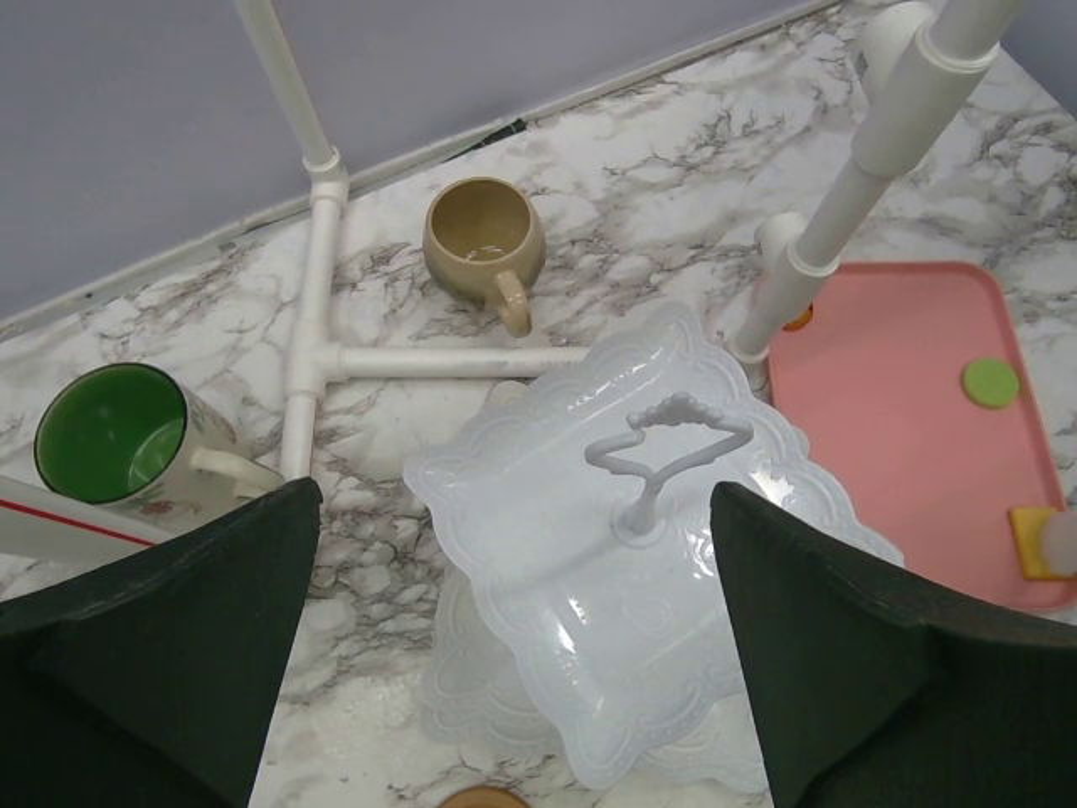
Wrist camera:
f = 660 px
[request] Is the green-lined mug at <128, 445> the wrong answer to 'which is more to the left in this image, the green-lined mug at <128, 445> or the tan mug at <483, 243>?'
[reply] No.
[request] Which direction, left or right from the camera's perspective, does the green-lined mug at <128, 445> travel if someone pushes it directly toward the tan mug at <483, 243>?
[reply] Right.
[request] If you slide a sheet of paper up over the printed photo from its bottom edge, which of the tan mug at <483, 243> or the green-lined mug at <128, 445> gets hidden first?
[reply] The green-lined mug.
